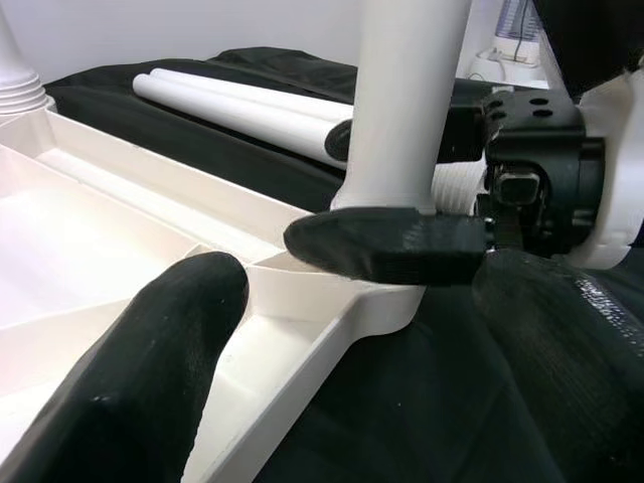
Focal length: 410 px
In this image, which is closer: the point at 294,413 or the point at 524,262? The point at 524,262.
How far away from the viewer does the point at 456,195 sit? 26.8 centimetres.
Check which of the point at 336,365 and the point at 510,276 is farther from the camera. The point at 336,365.
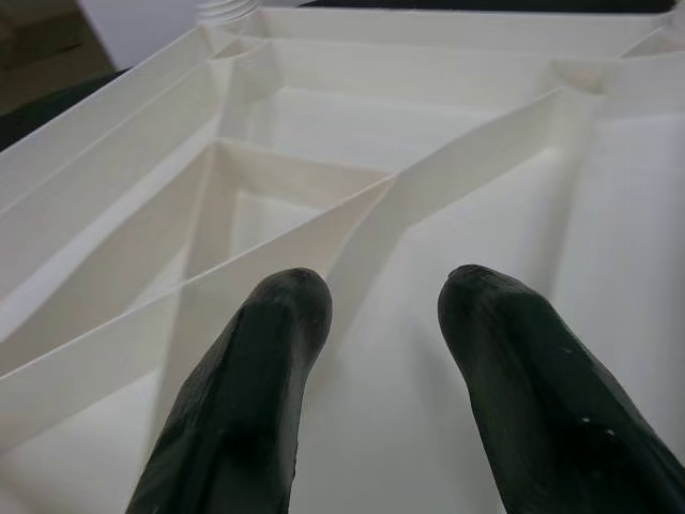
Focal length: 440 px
In this image, which is closer: the point at 231,371 or the point at 138,290? The point at 231,371.
How far away from the viewer does the point at 41,189 sit? 20.4 centimetres.
Check which of the point at 292,86 and the point at 547,89 is farther from the camera. The point at 292,86.
